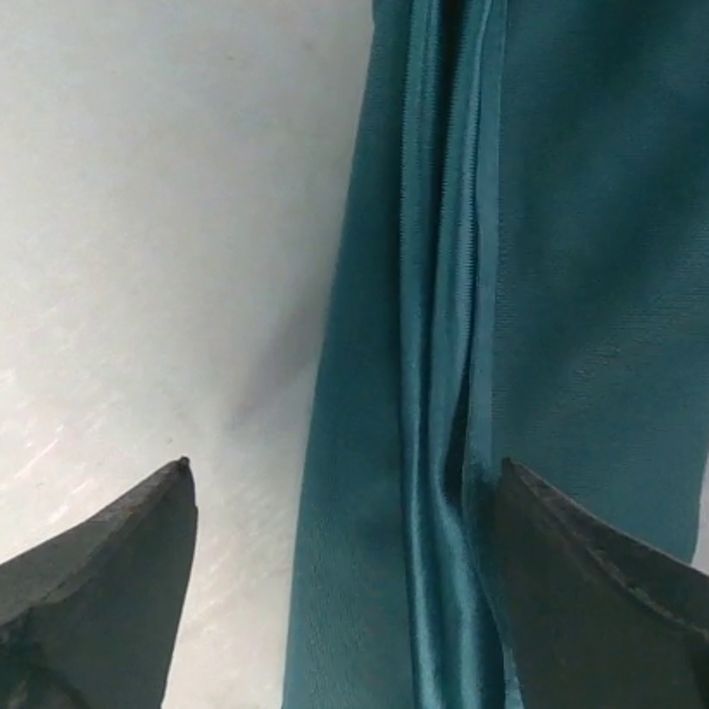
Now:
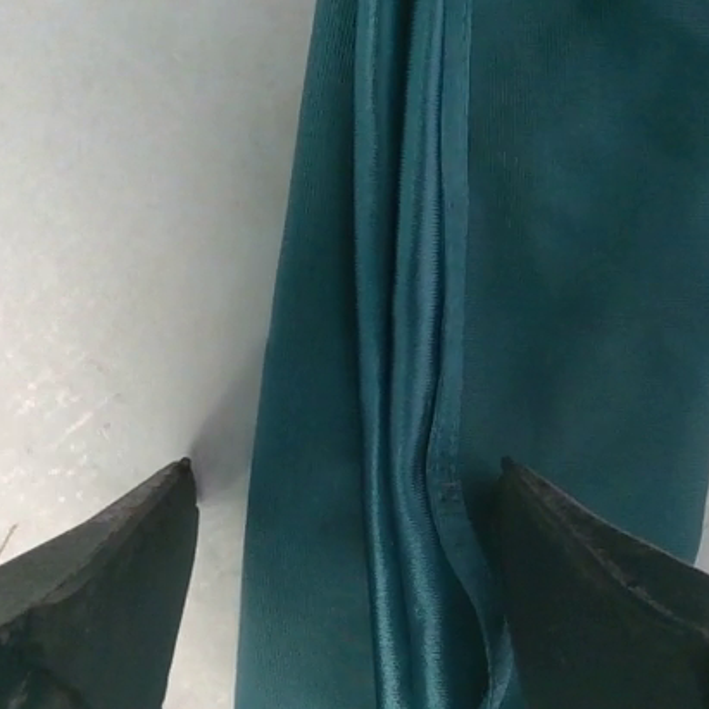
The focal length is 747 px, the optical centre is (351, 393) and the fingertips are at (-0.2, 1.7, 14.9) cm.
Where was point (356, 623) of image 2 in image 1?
[395, 618]
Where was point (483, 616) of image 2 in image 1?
[498, 615]
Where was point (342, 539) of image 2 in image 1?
[384, 542]
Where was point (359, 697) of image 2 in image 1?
[398, 685]
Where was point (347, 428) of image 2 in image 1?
[390, 444]
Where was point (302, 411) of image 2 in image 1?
[349, 427]
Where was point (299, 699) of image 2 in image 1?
[343, 685]
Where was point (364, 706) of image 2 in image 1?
[402, 693]
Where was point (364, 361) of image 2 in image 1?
[406, 384]
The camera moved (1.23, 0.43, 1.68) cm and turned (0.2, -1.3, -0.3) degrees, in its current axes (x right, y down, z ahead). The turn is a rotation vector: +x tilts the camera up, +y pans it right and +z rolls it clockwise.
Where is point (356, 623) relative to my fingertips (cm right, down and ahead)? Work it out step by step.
Match in image 1: (395, 618)
Lens distortion: small
With the camera's turn undone = (395, 618) rotated by (-0.2, 1.3, 0.3) degrees = (411, 621)
Shift in x = 411 - 356 = 55 px
Pixels from centre = 411 - 351 = 60 px
Depth = (focal length × move right - pixels from centre × move ahead) / shift = (747 × 1.23 - 60 × 1.68) / 55 = (918.81 - 100.8) / 55 = 818.01 / 55 = 14.9 cm
Right of the camera = (x - centre x) × depth / focal length = (356 - 351) × 14.9 / 747 = 0.1 cm
Down from the camera = (y - centre y) × depth / focal length = (623 - 393) × 14.9 / 747 = 4.6 cm
Offset = (right, down, depth) - fingertips = (0.1, 4.6, 14.9) - (-0.2, 1.7, 14.9) = (0.3, 2.9, 0.0) cm
Is that point where the fingertips would close? maybe
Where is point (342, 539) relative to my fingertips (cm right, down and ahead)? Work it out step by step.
Match in image 1: (384, 542)
Lens distortion: small
With the camera's turn undone = (384, 542) rotated by (-0.2, 1.3, 0.3) degrees = (400, 545)
Shift in x = 400 - 342 = 58 px
Pixels from centre = 400 - 351 = 49 px
Depth = (focal length × move right - pixels from centre × move ahead) / shift = (747 × 1.23 - 49 × 1.68) / 58 = (918.81 - 82.32) / 58 = 836.49 / 58 = 14.4 cm
Right of the camera = (x - centre x) × depth / focal length = (342 - 351) × 14.4 / 747 = -0.2 cm
Down from the camera = (y - centre y) × depth / focal length = (539 - 393) × 14.4 / 747 = 2.8 cm
Offset = (right, down, depth) - fingertips = (-0.2, 2.8, 14.4) - (-0.2, 1.7, 14.9) = (0.0, 1.1, -0.5) cm
Is that point where the fingertips would close? yes
